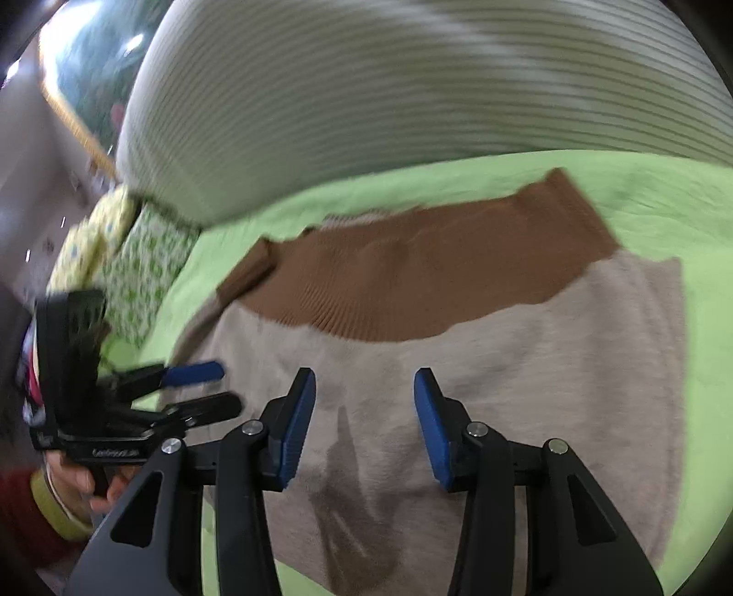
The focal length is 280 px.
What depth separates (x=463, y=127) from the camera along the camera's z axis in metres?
0.194

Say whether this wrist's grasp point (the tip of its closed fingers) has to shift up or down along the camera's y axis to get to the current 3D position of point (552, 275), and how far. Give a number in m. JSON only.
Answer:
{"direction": "up", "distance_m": 0.053}

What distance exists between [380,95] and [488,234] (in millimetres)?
147

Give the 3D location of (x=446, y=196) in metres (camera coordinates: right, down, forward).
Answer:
(0.071, -0.091, 0.225)

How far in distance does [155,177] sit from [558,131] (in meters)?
0.623

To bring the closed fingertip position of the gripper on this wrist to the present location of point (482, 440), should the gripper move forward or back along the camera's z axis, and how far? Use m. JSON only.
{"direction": "back", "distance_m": 0.063}

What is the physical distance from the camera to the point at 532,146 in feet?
0.586

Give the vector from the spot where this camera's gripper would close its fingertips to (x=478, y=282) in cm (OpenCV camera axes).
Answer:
(7.4, -5.0, 4.6)

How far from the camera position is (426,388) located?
0.098 metres

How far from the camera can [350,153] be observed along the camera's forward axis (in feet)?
0.858

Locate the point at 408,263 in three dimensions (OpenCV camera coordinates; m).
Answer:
(0.033, -0.030, 0.212)

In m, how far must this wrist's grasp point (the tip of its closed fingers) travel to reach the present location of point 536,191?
0.179

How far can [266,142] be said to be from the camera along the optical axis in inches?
10.92

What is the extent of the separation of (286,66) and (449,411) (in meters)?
0.285

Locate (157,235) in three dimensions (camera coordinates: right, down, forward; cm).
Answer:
(-49.6, -16.0, 53.4)

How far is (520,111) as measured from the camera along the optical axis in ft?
0.517

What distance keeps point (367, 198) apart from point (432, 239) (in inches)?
3.89

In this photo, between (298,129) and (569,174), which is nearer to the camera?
(569,174)

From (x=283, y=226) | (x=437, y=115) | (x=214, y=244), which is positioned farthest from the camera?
(x=214, y=244)

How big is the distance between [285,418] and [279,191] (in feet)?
1.117

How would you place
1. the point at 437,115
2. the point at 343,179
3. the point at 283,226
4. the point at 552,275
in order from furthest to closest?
the point at 283,226 > the point at 343,179 > the point at 437,115 > the point at 552,275

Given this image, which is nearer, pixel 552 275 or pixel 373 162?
pixel 552 275

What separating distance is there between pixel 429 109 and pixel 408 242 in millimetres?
117

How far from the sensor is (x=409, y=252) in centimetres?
21.7

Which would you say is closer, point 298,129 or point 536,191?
point 536,191

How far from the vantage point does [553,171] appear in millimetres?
166

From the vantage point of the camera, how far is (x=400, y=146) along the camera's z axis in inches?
9.25
